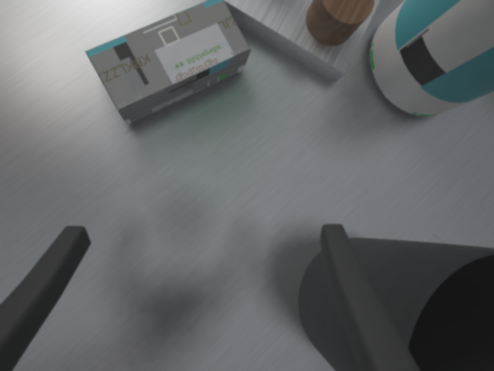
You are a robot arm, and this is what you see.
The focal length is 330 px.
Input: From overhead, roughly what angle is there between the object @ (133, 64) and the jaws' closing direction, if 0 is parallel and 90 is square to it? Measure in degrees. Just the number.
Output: 29
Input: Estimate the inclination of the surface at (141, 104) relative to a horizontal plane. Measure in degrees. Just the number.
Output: 89
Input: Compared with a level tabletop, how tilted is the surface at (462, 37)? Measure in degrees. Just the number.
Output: 90
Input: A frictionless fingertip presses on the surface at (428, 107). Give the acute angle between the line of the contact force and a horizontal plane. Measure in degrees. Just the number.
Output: 0
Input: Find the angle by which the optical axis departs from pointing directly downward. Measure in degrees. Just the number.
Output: 11
